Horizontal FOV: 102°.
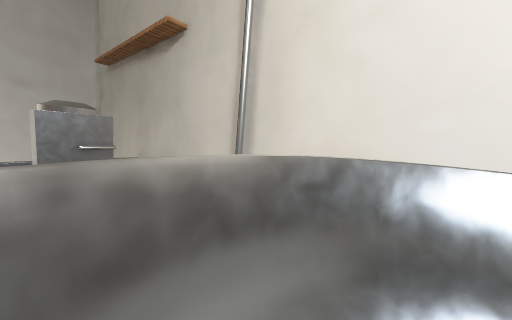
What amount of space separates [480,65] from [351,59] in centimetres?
32.1

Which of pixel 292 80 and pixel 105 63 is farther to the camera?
pixel 105 63

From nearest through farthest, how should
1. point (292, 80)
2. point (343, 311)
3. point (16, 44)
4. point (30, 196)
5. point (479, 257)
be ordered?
point (30, 196) → point (343, 311) → point (479, 257) → point (292, 80) → point (16, 44)

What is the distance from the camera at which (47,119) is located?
952mm

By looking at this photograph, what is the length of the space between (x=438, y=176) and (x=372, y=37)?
52.5 cm

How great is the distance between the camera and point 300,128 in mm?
846

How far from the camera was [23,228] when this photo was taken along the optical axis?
11.8 centimetres

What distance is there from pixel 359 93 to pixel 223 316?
72.6 cm

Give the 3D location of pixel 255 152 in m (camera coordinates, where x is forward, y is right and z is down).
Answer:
(1.010, -0.002, -0.037)

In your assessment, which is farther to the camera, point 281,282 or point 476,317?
point 476,317

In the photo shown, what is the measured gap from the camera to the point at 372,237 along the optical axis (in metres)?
0.347

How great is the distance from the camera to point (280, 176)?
30.6 centimetres

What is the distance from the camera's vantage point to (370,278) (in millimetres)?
336

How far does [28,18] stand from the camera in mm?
2135

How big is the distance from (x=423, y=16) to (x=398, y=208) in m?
0.583

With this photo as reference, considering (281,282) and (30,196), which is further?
(281,282)

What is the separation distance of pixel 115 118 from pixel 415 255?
9.188 ft

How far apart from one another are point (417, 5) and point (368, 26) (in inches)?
4.95

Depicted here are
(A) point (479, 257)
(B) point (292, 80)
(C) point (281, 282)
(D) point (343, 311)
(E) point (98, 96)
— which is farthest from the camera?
(E) point (98, 96)

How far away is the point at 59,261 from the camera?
0.129 meters

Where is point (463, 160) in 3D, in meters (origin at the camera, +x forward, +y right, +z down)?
(0.543, 0.547, 0.001)

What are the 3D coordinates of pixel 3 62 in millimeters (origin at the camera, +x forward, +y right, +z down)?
(2057, -2520, -973)

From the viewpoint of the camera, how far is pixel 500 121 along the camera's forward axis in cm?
49.9
